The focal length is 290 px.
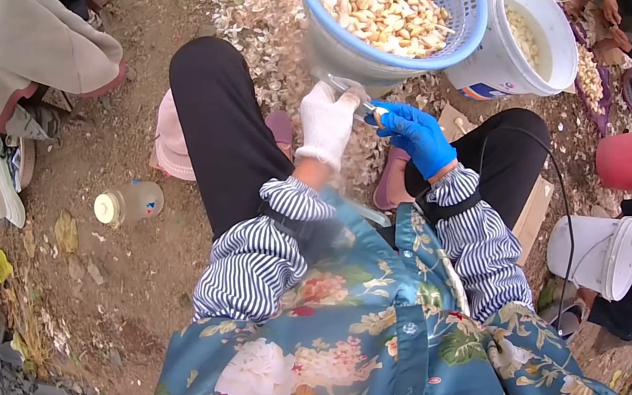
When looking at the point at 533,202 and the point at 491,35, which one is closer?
the point at 491,35

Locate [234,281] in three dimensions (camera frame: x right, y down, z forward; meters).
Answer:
(-0.095, 0.098, 0.323)

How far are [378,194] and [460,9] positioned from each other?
19.89 inches

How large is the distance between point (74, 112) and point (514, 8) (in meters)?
1.316

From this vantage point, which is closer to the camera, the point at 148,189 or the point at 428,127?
the point at 428,127

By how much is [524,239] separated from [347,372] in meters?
0.993

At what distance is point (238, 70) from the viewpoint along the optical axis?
381 mm

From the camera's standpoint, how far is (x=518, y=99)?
844mm

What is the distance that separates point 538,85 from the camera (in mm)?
491

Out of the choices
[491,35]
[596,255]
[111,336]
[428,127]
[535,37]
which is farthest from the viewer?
[111,336]

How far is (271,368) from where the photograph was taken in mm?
206

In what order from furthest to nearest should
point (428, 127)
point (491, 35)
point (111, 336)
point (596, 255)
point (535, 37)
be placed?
point (111, 336) > point (596, 255) > point (535, 37) > point (491, 35) > point (428, 127)

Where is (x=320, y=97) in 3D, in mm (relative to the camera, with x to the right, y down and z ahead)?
(4, -129, 366)

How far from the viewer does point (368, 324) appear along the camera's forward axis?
0.245m

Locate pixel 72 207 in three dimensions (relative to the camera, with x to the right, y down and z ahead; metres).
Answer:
(-0.820, 0.048, 0.729)

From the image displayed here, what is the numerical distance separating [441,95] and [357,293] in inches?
28.03

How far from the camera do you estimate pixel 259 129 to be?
39.2 cm

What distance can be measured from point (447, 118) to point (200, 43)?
710 millimetres

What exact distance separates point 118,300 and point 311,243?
0.808 metres

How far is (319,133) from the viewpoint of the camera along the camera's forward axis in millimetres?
354

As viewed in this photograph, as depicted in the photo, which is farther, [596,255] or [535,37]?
[596,255]

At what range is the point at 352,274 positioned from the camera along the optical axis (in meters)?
0.334

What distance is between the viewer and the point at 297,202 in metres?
0.348
